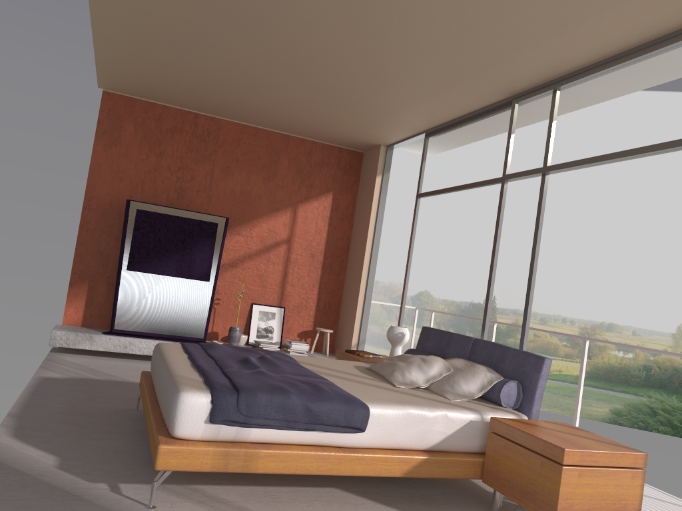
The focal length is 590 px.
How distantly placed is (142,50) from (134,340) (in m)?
3.18

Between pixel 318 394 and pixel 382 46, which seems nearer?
pixel 318 394

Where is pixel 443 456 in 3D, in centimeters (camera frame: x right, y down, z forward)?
(60, 118, 346)

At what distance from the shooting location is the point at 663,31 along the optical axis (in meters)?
3.86

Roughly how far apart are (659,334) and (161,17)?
21.9m

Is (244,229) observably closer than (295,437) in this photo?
No

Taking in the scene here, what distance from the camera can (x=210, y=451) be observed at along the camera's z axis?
2969 millimetres

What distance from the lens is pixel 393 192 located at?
25.4 m

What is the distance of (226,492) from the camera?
3.23 meters

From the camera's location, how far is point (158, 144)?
741 centimetres

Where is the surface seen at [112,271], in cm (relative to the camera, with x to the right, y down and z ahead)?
(-280, 20, 722)

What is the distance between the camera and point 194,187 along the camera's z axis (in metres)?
7.57

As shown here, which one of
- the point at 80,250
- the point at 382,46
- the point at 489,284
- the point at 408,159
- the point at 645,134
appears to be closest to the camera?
the point at 382,46

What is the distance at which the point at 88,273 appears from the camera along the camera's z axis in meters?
7.13

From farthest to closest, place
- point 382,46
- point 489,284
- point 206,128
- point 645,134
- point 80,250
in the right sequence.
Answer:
point 645,134
point 206,128
point 80,250
point 489,284
point 382,46

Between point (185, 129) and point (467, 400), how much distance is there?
526cm

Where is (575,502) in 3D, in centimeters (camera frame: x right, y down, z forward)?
(118, 124, 297)

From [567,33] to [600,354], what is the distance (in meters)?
20.6

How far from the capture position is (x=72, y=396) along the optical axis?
479 cm

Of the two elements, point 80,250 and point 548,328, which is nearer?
point 80,250

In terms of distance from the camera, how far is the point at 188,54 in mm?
5566

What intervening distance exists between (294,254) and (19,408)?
14.1 ft

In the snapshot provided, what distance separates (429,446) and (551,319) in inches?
821
